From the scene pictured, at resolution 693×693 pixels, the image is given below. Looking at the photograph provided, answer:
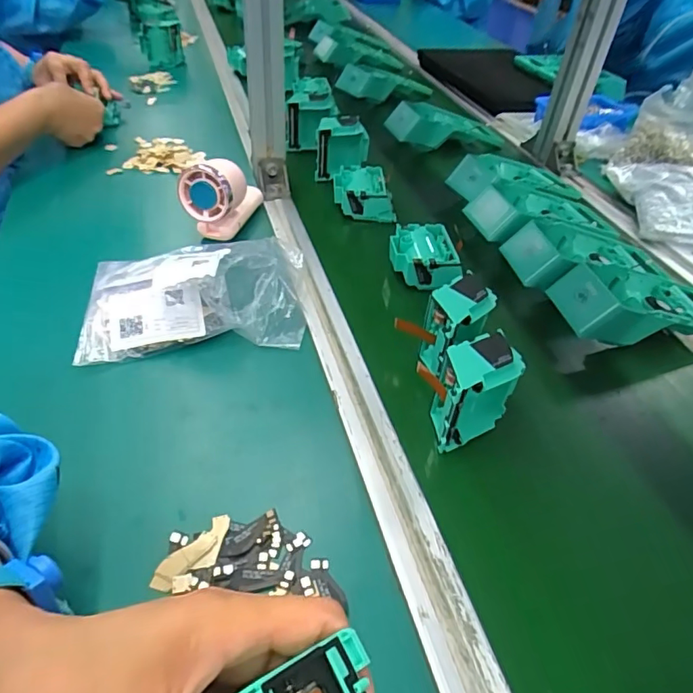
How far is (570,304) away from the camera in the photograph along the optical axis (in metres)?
0.508

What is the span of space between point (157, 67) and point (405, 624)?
111.7cm

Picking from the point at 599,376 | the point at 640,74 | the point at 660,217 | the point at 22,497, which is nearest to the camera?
the point at 22,497

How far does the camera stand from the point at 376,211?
643 millimetres

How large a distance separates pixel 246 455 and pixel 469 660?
0.193m

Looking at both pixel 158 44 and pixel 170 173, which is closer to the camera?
pixel 170 173

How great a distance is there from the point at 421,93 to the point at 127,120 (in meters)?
0.556

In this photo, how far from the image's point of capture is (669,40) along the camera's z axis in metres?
1.055

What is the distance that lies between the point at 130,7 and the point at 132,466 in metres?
1.370

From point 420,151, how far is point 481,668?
73.0 cm

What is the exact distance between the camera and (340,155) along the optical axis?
2.363 feet

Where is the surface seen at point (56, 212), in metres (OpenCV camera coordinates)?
(-0.369, -0.170, 0.657)

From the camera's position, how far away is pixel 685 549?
390 mm

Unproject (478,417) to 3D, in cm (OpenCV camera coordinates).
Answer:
(10.8, 5.8, 42.2)

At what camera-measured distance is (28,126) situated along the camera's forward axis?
2.130 feet

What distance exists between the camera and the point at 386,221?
65.3 cm

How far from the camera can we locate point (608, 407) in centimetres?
45.8

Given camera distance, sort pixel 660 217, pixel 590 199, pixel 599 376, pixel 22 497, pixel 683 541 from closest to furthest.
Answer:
pixel 22 497 < pixel 683 541 < pixel 599 376 < pixel 660 217 < pixel 590 199

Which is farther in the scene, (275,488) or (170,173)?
(170,173)

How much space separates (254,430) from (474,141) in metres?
0.672

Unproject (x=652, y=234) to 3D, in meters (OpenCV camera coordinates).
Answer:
(0.381, -0.140, 0.644)

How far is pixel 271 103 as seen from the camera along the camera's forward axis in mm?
756

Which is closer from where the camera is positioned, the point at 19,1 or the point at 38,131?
the point at 38,131
